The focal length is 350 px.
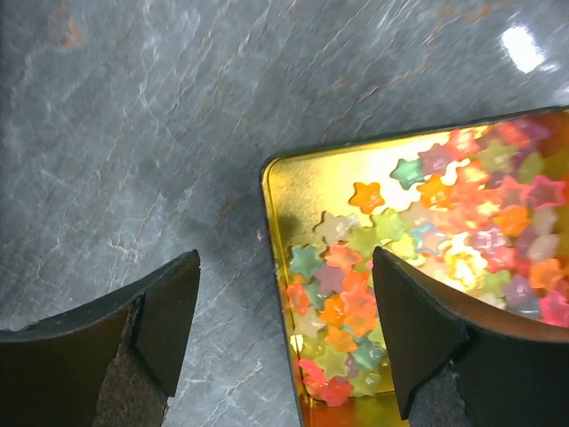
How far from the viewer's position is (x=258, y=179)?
0.23 meters

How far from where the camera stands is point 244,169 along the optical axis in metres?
0.23

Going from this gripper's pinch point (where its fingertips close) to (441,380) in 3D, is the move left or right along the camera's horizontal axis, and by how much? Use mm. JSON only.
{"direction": "right", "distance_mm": 39}

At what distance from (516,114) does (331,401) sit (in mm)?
219

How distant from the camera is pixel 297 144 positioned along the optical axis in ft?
0.74

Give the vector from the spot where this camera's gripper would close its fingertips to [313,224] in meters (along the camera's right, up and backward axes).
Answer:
(0.017, 0.012, -0.075)

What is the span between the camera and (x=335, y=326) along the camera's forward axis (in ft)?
0.74

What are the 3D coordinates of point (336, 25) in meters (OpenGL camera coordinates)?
(0.029, 0.118, -0.216)

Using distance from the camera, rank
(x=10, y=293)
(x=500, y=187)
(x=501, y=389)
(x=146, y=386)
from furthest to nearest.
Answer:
(x=10, y=293) > (x=500, y=187) > (x=146, y=386) > (x=501, y=389)

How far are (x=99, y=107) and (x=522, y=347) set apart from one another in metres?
0.25

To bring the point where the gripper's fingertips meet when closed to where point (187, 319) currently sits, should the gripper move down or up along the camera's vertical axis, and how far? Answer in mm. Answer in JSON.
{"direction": "down", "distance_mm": 21}

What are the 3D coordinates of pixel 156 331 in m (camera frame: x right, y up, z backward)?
(-0.039, -0.034, -0.102)

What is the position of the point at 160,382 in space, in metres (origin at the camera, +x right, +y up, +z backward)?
(-0.039, -0.051, -0.104)

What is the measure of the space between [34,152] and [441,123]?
0.27m

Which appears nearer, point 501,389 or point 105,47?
point 501,389

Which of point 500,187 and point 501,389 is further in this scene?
point 500,187

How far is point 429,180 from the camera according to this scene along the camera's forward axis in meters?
0.22

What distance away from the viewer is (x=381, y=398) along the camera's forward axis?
0.760 ft

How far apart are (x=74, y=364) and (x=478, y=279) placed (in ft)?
0.74

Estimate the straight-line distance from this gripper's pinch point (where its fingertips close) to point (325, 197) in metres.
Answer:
0.08

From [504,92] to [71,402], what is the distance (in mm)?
260

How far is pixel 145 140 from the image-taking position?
0.23 meters

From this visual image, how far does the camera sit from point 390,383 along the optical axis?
0.765ft

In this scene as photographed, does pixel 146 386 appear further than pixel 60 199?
No

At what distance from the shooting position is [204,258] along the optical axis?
23.5 centimetres

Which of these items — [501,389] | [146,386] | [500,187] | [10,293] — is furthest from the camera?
[10,293]
